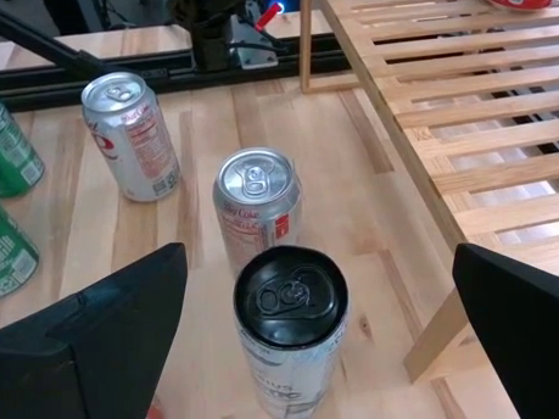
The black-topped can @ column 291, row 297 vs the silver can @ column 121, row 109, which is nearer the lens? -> the black-topped can
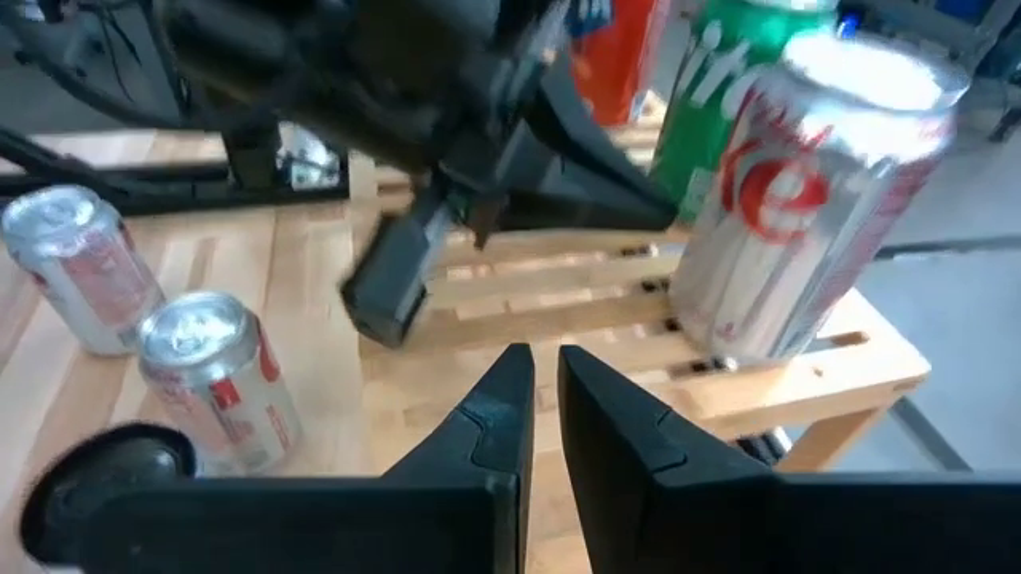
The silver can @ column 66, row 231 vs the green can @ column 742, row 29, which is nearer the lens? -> the green can
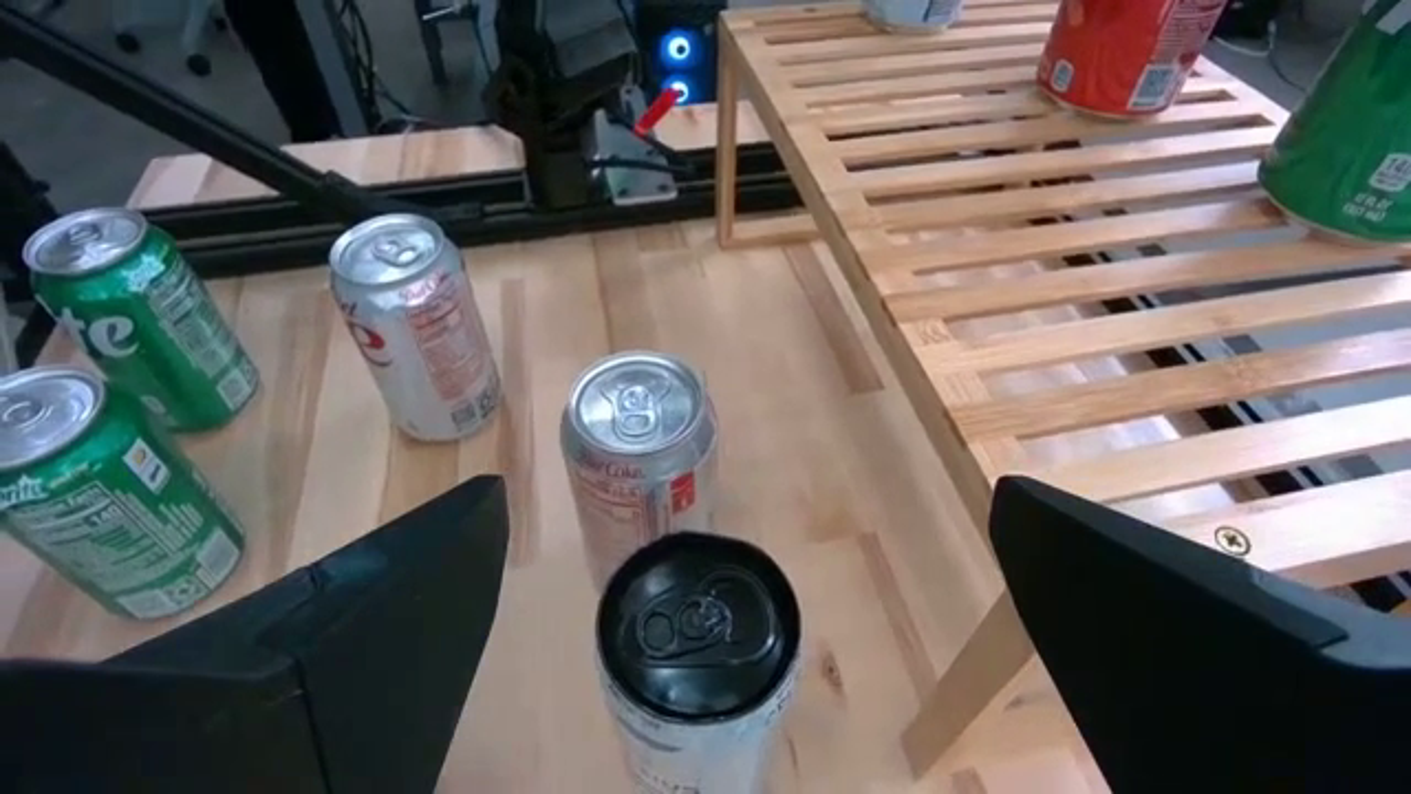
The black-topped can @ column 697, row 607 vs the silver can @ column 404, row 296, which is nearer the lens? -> the black-topped can
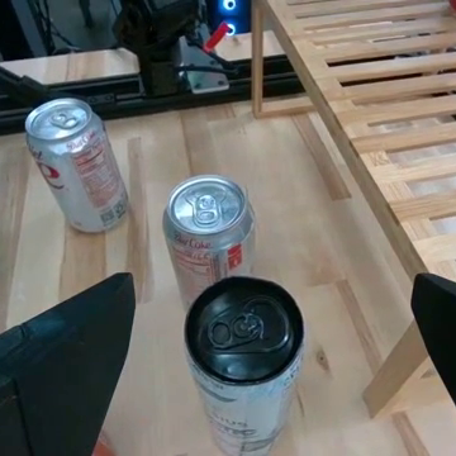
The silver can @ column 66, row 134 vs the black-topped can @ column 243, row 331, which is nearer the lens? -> the black-topped can
